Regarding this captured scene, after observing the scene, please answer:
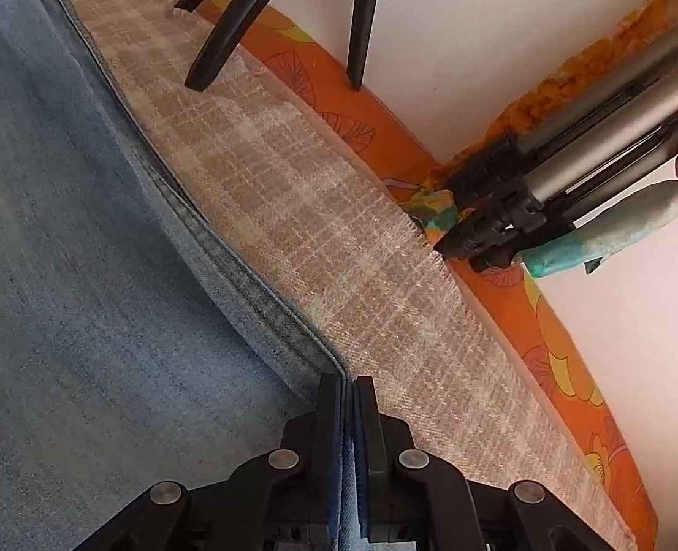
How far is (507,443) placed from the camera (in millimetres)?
182

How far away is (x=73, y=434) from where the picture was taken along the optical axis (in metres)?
0.092

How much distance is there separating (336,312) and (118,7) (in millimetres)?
241

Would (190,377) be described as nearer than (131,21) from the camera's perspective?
Yes

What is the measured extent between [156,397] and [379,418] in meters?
0.074

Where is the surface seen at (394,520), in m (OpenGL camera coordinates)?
(0.011, -0.049, -0.064)

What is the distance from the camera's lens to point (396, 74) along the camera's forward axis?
250 mm

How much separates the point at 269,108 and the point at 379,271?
106 millimetres

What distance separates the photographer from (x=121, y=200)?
131 millimetres

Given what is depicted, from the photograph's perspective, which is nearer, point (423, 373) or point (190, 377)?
point (190, 377)

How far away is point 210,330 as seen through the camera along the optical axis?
0.431 ft

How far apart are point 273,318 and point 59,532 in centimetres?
11.0

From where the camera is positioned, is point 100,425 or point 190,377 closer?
point 100,425

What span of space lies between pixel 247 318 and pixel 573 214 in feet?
0.551

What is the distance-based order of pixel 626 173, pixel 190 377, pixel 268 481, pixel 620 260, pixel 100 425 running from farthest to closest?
pixel 620 260, pixel 626 173, pixel 190 377, pixel 100 425, pixel 268 481

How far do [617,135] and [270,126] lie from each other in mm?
172

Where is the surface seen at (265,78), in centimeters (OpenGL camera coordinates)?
(-4.3, 11.7, -20.0)

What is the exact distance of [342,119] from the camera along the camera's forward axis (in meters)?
0.233

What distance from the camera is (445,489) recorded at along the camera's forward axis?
65 millimetres

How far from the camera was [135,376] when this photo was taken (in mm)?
112

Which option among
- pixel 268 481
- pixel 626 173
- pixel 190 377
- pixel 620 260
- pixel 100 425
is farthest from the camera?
pixel 620 260

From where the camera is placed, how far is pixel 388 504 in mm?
67

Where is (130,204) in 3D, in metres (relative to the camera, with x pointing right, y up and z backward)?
(-0.083, 0.029, -0.133)
